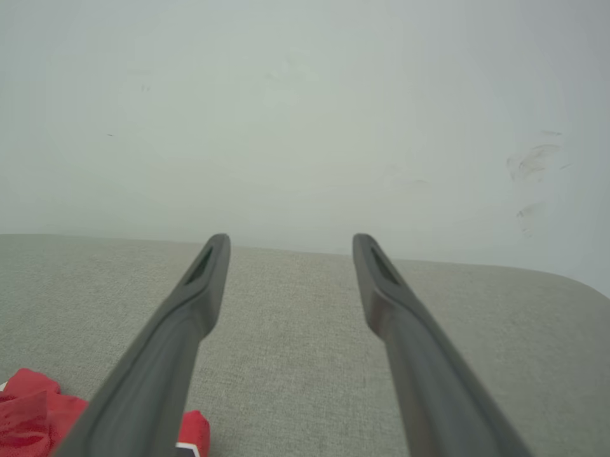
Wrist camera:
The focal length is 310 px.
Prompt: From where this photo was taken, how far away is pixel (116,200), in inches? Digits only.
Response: 27.9

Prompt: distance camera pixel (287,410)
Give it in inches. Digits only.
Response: 9.3

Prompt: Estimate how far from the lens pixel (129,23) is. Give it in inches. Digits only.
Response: 22.2

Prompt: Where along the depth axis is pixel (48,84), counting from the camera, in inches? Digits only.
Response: 24.8

